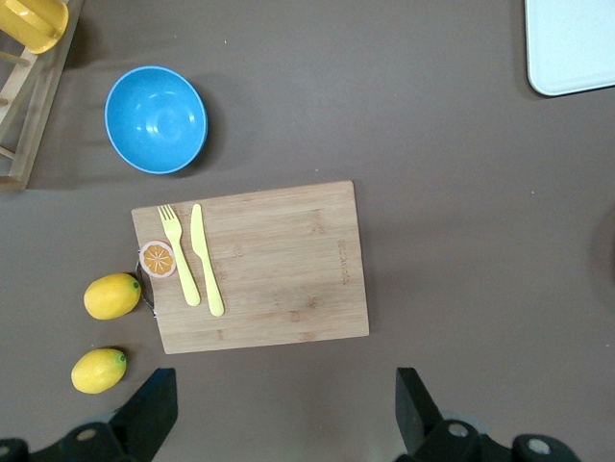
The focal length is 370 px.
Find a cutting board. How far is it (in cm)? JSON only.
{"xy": [284, 245], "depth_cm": 55.2}
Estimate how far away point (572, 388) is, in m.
0.583
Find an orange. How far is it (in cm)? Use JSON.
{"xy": [157, 257], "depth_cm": 56.1}
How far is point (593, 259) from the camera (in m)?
0.538
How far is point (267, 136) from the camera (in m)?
0.529
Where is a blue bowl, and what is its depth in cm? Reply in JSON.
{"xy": [155, 111], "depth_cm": 51.7}
